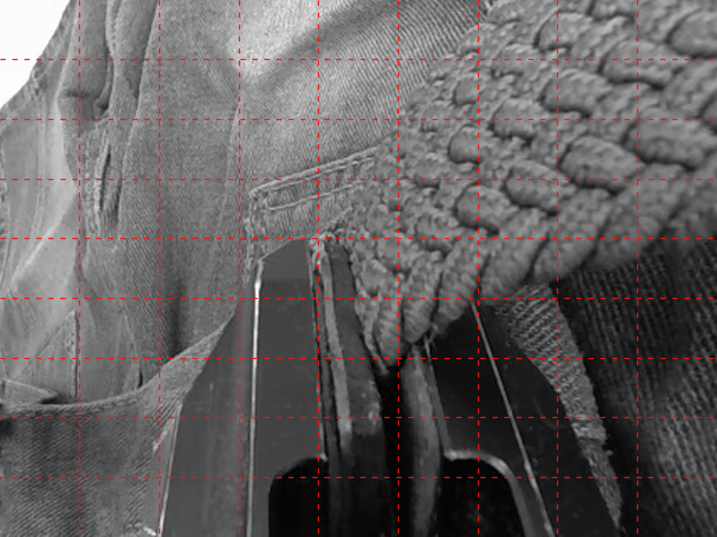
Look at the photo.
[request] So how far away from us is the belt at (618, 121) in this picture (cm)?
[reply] around 5.6 cm
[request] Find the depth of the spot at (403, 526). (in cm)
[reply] around 6.6 cm
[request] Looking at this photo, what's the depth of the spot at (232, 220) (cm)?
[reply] around 18.1 cm
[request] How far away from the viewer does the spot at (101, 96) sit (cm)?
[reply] around 26.6 cm
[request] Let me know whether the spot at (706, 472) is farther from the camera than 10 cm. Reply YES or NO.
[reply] NO
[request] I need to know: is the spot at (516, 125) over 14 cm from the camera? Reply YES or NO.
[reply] NO
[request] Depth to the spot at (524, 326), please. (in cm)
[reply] around 9.4 cm
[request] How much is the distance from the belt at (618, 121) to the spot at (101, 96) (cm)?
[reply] around 25.4 cm
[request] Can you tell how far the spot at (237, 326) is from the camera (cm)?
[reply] around 7.0 cm
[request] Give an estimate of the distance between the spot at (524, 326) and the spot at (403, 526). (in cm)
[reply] around 3.7 cm
